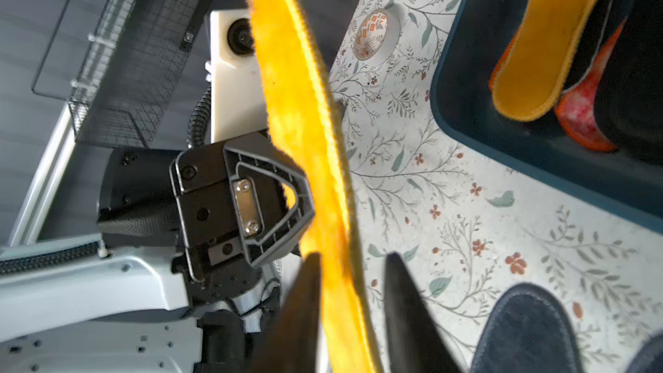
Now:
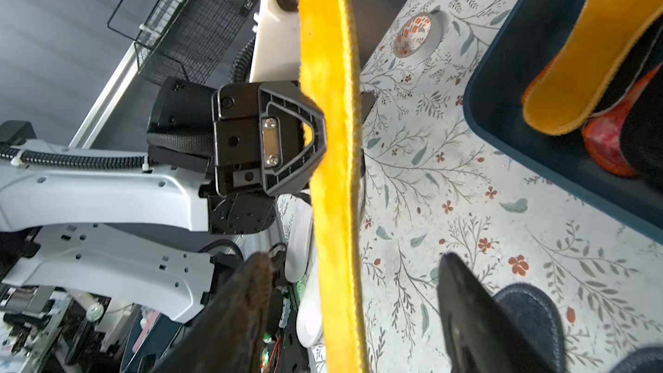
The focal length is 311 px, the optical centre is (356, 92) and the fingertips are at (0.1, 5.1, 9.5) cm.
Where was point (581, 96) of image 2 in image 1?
[548, 75]
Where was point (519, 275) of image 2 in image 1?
[518, 274]
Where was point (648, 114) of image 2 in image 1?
[617, 83]
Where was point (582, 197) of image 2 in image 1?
[563, 185]
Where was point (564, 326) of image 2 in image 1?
[573, 323]
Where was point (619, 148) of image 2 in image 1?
[594, 122]
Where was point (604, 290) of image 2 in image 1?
[606, 278]
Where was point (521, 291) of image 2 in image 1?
[523, 293]
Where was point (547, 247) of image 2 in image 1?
[541, 239]
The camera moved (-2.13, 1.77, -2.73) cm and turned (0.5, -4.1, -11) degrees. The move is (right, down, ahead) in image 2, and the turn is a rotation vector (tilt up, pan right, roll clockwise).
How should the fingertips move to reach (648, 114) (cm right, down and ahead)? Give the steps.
In image 1: (617, 83)
Lens distortion: small, but non-square pixels can throw off triangulation
Estimated depth ≈ 23.4 cm
Right of the camera = (x − centre x) × depth / focal length = (648 − 356) × 23.4 / 311 = 22.0 cm
Down from the camera = (y − centre y) × depth / focal length = (114 − 92) × 23.4 / 311 = 1.7 cm
From the fingertips = (right, down, depth) − fingertips = (22.0, 1.7, 23.4) − (0.1, 5.1, 9.5) = (21.9, -3.4, 13.9) cm
Between the fingers? no
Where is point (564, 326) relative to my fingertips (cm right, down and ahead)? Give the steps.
In image 1: (573, 323)
Lens distortion: small
Without the rotation = (573, 323) rotated by (-0.5, 4.1, 11) degrees = (557, 380)
Shift in y = 380 − 326 = 54 px
Pixels from centre = 380 − 92 = 288 px
Depth = (focal length × move down − pixels from centre × move ahead) / shift = (311 × 1.77 − 288 × (-2.73)) / 54 = (550.47 − (-786.24)) / 54 = 1336.71 / 54 = 24.8 cm
Right of the camera ≈ 16.7 cm
Down from the camera ≈ 17.4 cm
From the fingertips = (right, down, depth) − fingertips = (16.7, 17.4, 24.8) − (0.1, 5.1, 9.5) = (16.6, 12.3, 15.3) cm
Between the fingers? no
